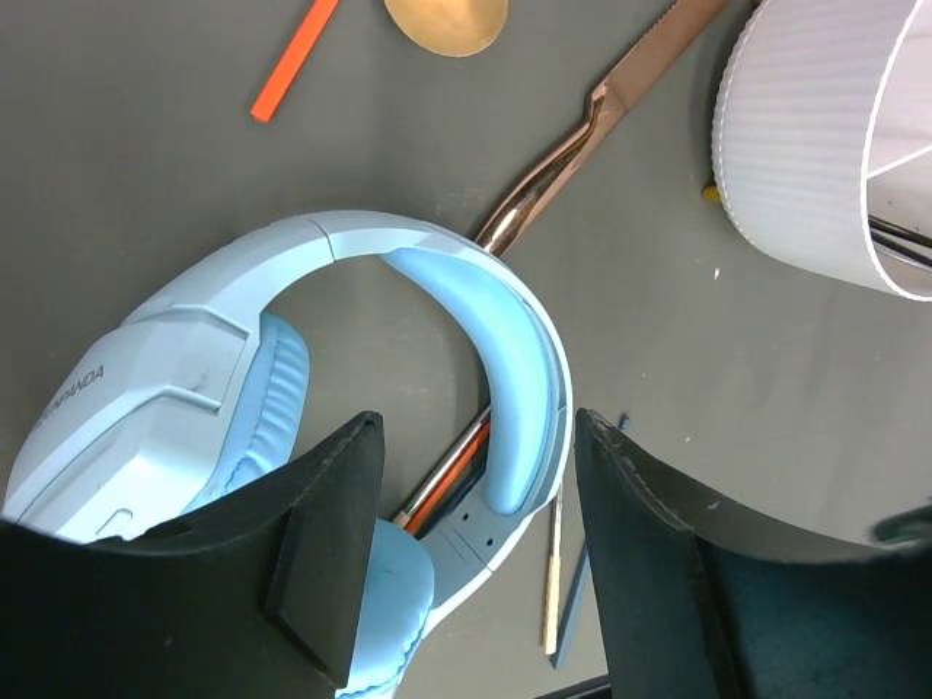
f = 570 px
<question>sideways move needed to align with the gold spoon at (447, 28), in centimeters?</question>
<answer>left by 1.1</answer>
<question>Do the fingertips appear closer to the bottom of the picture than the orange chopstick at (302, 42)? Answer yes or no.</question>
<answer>yes</answer>
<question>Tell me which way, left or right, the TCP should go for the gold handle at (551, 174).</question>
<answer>right</answer>
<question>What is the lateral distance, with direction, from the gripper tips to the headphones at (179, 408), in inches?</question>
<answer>left by 3.1</answer>
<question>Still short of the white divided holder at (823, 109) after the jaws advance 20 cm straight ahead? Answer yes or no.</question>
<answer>no</answer>
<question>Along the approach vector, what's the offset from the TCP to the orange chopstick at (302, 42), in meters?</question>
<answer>0.129</answer>
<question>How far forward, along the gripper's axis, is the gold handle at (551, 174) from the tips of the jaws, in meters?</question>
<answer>0.143</answer>
